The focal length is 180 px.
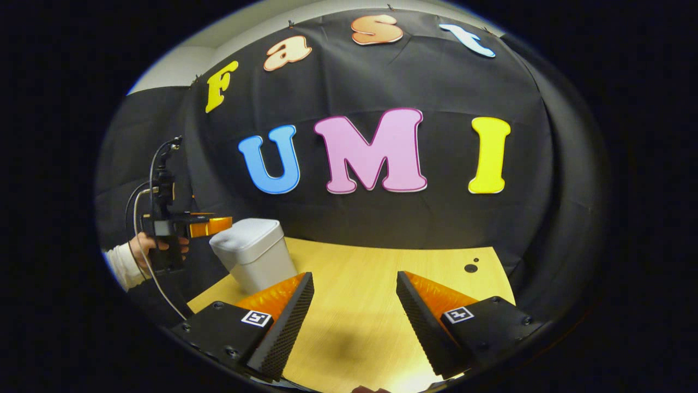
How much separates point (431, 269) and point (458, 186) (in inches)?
14.18

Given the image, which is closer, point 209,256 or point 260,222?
point 260,222

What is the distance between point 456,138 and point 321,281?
2.407 feet

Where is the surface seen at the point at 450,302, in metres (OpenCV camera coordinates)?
(0.063, 0.072, 0.079)

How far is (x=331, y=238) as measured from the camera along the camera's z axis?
2.673 ft

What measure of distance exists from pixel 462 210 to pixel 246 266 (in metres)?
0.738

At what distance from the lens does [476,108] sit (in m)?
0.375

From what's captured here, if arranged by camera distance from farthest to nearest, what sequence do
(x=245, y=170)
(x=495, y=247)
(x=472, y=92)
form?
(x=245, y=170) → (x=495, y=247) → (x=472, y=92)

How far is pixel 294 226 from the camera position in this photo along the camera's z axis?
0.850 m

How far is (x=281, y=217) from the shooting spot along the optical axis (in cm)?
84.1

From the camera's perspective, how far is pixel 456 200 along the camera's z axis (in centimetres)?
53.5

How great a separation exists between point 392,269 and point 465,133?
1.988 ft

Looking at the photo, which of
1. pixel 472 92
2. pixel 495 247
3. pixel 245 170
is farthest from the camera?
pixel 245 170

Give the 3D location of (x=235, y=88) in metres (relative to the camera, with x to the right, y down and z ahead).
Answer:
(-0.587, -0.656, 0.556)

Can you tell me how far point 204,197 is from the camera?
2.808 ft

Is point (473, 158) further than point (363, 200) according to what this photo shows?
No

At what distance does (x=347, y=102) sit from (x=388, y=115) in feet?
0.496

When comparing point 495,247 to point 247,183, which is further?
point 247,183

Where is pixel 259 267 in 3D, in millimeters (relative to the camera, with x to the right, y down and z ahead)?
(-263, 216, 425)

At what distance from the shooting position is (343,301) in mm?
479

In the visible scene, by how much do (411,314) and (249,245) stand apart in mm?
448

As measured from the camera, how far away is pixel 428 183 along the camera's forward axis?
1.772 ft

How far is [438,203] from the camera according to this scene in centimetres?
56.4
